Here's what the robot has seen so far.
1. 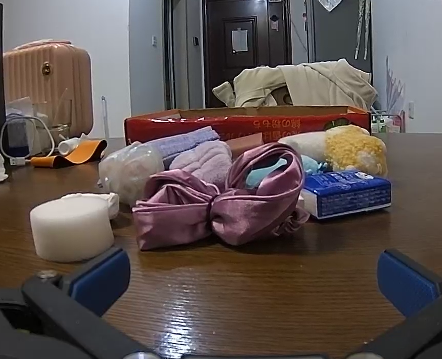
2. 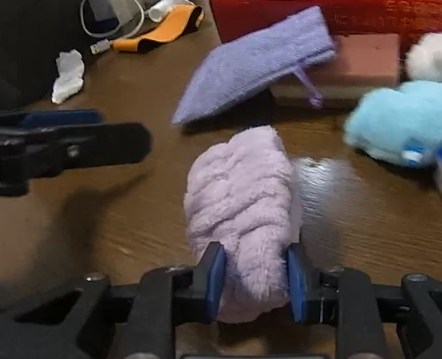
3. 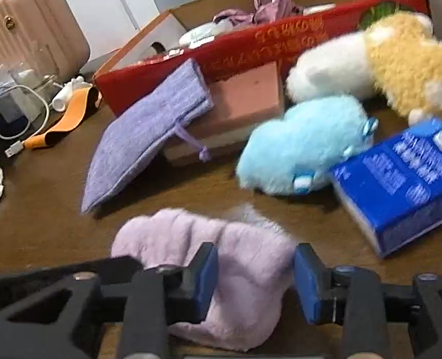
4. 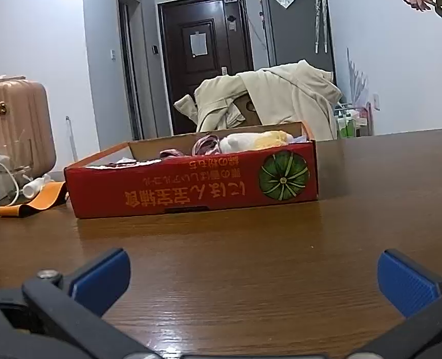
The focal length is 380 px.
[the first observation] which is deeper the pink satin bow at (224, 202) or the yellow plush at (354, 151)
the yellow plush
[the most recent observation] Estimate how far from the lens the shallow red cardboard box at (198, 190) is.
18.1 inches
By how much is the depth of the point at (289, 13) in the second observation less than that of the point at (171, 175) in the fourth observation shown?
5.3 inches
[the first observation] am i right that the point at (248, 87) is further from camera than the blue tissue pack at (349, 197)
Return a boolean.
true
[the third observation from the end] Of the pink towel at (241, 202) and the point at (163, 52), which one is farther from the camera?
the point at (163, 52)
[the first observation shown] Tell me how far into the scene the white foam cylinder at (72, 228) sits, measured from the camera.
9.4 inches
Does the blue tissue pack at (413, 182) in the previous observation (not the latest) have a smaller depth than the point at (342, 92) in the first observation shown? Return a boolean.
true
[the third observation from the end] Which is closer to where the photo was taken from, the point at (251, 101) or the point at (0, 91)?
the point at (251, 101)
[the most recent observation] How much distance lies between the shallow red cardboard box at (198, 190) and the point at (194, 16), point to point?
189.4 inches
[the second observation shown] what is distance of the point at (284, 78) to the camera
10.9 inches
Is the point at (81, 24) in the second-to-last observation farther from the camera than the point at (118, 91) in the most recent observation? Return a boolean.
false
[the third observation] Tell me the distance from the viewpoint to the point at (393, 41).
8.8 inches
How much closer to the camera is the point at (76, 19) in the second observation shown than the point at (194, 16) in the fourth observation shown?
163.8 inches
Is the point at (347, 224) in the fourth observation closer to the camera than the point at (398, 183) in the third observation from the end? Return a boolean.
false
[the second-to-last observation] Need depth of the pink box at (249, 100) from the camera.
10.9 inches
